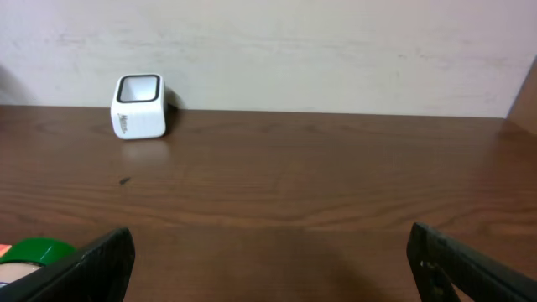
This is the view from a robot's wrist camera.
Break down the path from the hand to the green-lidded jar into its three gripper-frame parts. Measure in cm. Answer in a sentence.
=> 17.6 cm to the left, 8.7 cm down and 8.5 cm forward to get there.
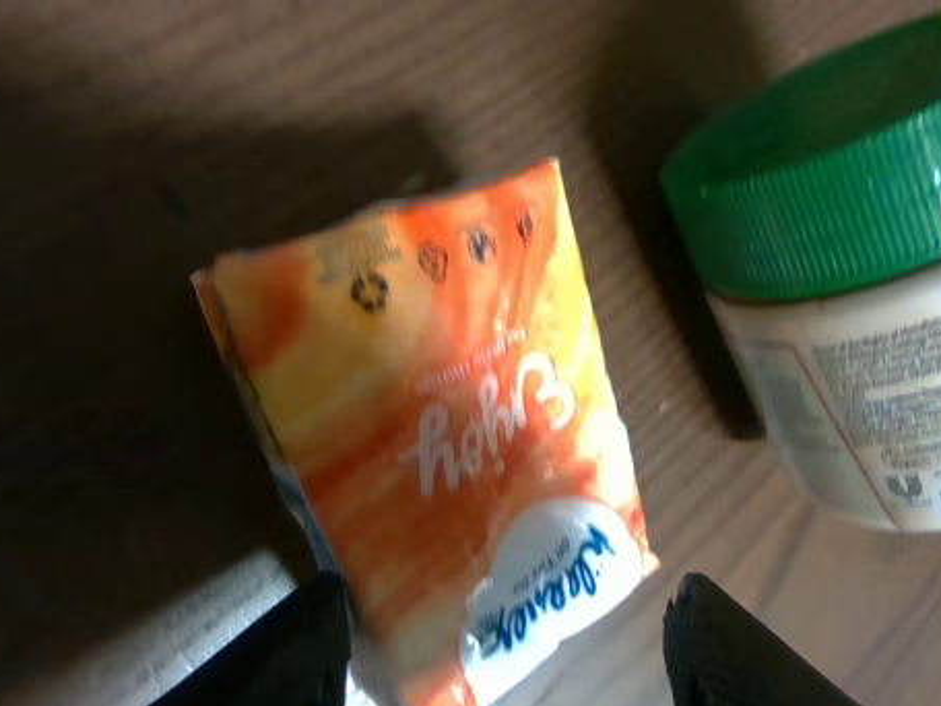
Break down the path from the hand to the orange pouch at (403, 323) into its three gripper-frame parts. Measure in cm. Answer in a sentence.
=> 1.2 cm to the left, 4.0 cm up and 1.0 cm forward to get there.
